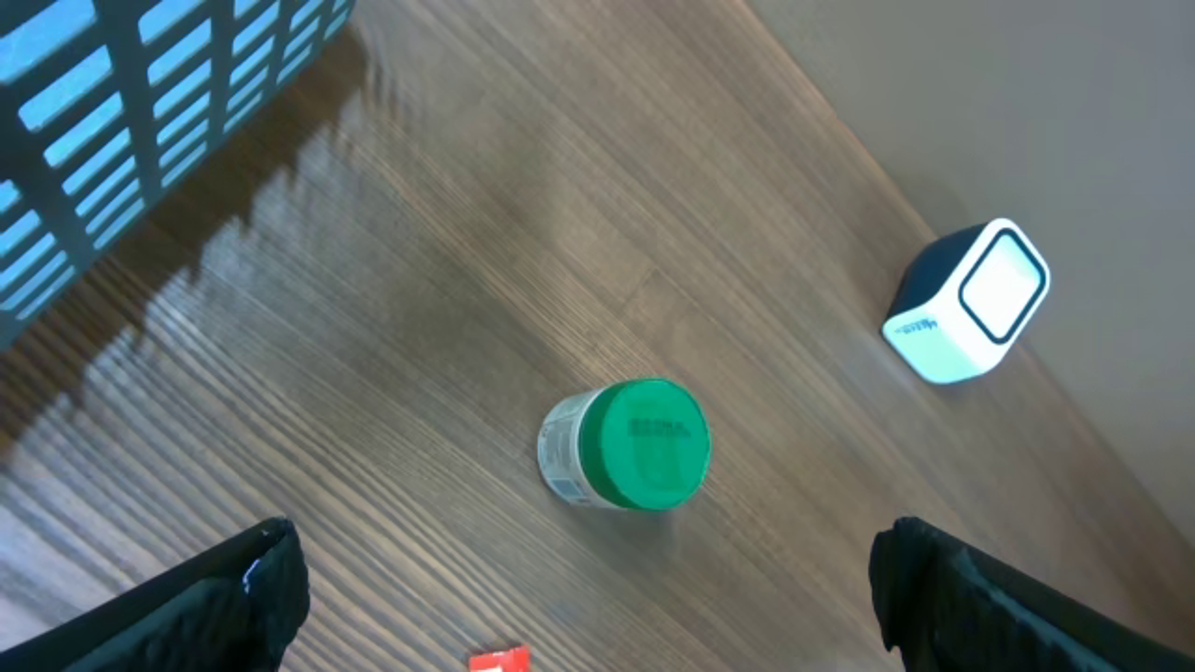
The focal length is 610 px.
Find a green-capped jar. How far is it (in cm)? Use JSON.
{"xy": [624, 435], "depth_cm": 29.5}
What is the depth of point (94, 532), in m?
0.257
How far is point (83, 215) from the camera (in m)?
0.205
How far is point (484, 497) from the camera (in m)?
0.340
